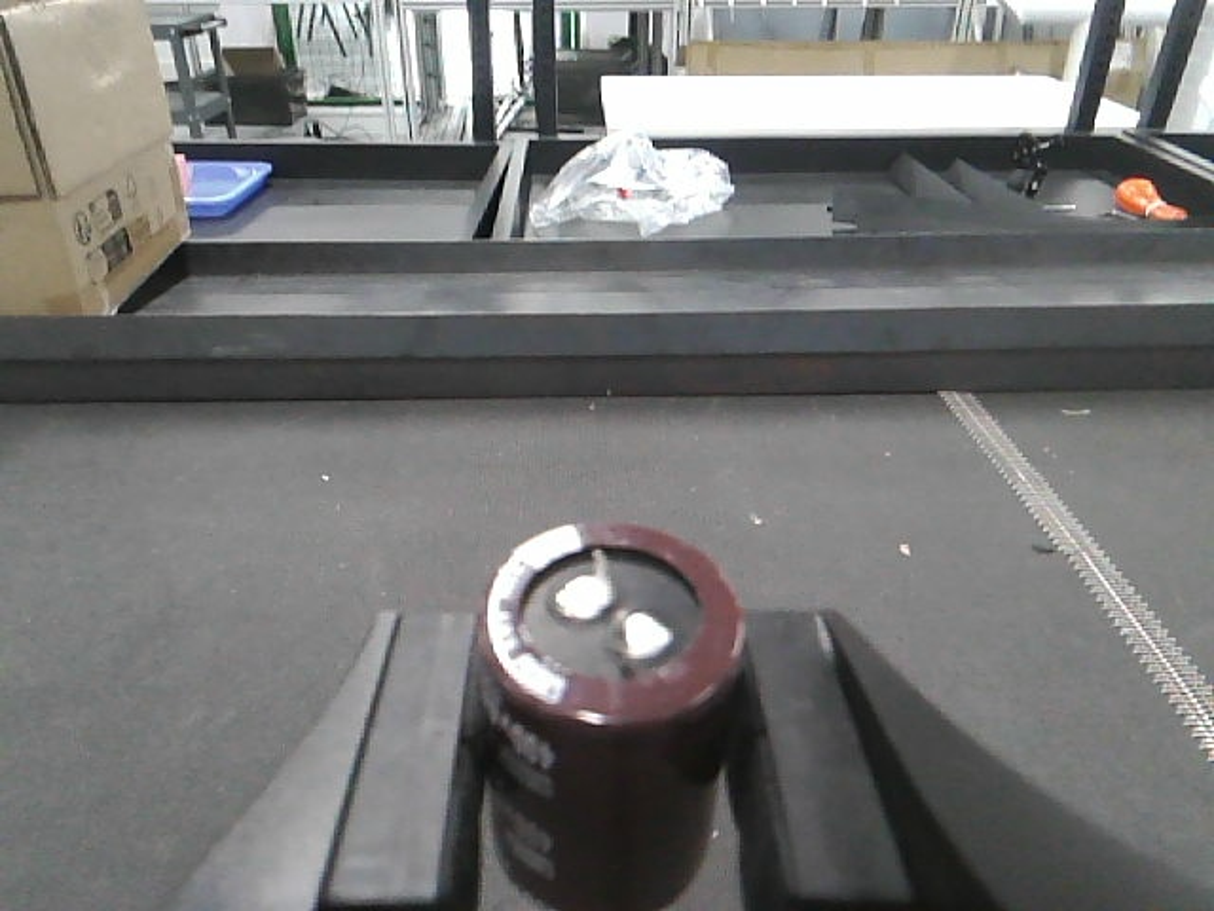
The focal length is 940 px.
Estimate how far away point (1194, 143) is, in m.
1.655
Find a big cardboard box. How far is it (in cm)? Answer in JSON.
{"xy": [90, 188], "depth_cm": 78.3}
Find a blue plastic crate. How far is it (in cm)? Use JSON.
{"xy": [220, 185], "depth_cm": 159.0}
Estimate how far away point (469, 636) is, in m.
0.106
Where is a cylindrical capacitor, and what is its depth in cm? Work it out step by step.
Pixel: (609, 644)
Endpoints: (490, 717), (729, 717)
Apparent size = 729 − 490 = 239 px
Real size ≈ 2.5 cm
Depth = focal length × real size ÷ apparent size = 940 × 2.5 ÷ 239 = 9.8 cm
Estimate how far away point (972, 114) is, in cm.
192.9
